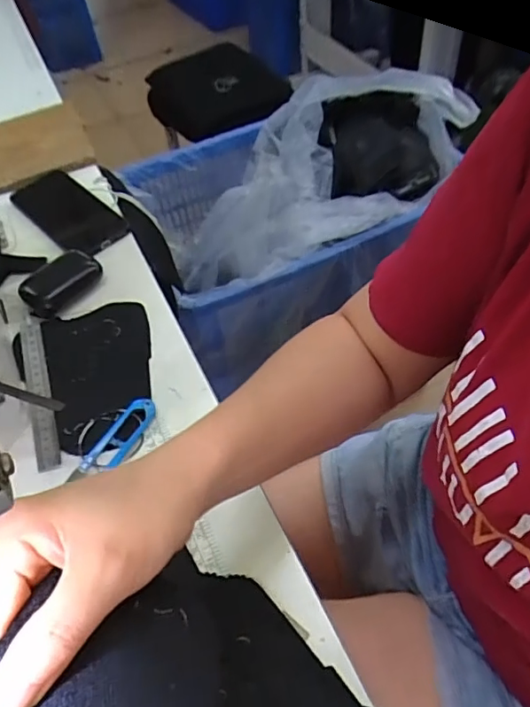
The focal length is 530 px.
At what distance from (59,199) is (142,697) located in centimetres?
64.1

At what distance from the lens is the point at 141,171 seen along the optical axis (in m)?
1.203

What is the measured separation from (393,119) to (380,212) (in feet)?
0.699

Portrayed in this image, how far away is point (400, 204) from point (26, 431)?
0.674 m

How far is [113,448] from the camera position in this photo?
457 millimetres

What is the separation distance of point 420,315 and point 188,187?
102.6 centimetres

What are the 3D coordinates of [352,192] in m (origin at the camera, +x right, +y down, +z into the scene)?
(0.148, -0.274, 0.905)

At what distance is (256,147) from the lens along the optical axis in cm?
103.8

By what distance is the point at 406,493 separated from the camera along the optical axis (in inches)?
21.86

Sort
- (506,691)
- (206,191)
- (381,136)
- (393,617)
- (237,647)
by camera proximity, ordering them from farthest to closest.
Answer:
(206,191) > (381,136) > (393,617) > (506,691) > (237,647)

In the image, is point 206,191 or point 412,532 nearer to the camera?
point 412,532

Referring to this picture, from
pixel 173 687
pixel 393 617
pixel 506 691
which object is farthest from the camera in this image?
pixel 393 617

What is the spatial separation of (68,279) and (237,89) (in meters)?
1.538

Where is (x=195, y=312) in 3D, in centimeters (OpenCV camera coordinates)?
(-10.9, -6.5, 83.6)

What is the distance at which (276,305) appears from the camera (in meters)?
0.907

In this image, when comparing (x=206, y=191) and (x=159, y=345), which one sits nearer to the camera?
(x=159, y=345)

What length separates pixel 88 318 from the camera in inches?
21.92

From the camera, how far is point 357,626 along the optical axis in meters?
0.477

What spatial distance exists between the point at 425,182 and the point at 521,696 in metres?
0.754

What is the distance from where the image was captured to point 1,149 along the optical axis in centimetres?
81.2

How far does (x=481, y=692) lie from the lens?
0.427 meters

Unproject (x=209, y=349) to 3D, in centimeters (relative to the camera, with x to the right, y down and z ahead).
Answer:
(-9.6, -0.7, 91.8)

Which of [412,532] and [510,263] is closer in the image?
[510,263]
